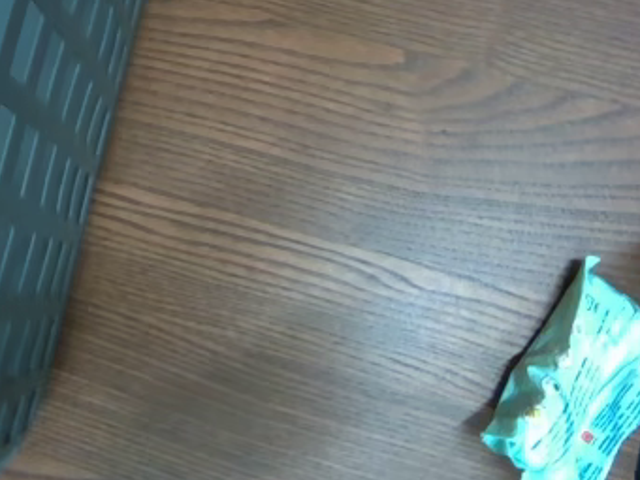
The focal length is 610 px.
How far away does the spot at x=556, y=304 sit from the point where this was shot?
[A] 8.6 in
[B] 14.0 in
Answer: [B]
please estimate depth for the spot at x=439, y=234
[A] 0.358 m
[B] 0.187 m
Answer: [A]
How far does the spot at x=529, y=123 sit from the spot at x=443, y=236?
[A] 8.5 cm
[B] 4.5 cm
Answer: [A]
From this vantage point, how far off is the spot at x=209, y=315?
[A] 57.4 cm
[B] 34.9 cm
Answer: [B]
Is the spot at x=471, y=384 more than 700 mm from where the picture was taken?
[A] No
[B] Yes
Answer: [A]
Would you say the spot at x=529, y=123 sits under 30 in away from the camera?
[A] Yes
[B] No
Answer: [A]
